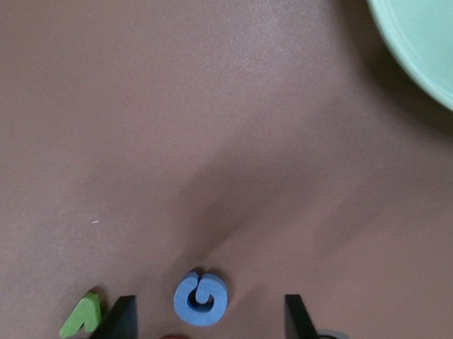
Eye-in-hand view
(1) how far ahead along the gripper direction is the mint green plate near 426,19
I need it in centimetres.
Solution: 2.2 cm
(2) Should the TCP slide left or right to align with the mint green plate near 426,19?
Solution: Right
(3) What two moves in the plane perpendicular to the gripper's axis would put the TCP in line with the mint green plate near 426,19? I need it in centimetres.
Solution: Right: 11.2 cm, then up: 14.5 cm
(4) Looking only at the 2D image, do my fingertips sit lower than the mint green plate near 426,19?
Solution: Yes
